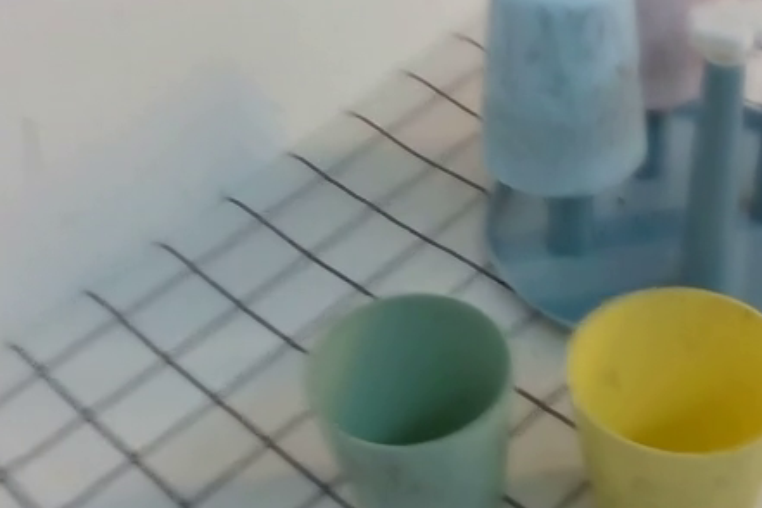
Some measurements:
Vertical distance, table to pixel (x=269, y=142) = 0.7 in
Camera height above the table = 14.9 in
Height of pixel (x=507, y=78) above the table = 4.8 in
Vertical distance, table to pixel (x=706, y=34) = 5.9 in
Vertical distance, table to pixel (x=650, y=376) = 2.8 in
